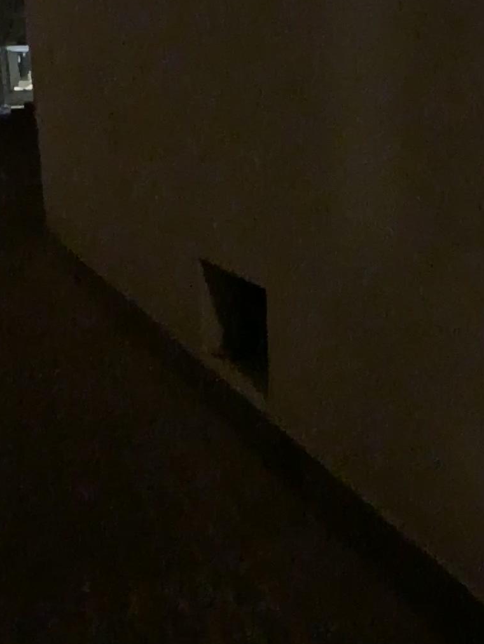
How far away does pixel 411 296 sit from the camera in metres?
2.37

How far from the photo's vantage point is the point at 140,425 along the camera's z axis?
370 cm

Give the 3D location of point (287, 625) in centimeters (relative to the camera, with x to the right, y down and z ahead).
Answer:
(11, 73, 248)

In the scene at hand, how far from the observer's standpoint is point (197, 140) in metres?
3.61

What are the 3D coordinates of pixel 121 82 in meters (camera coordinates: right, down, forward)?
(-0.53, -1.05, 4.39)

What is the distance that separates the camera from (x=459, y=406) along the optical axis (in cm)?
223

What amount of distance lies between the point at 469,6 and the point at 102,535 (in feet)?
5.83

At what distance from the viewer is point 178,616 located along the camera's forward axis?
8.31 feet

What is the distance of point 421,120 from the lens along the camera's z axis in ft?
7.30

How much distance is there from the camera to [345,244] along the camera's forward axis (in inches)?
105

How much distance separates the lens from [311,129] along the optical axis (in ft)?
9.03

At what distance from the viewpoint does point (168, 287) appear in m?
4.12

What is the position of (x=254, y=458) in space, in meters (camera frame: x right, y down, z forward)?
(0.04, 0.45, 3.38)
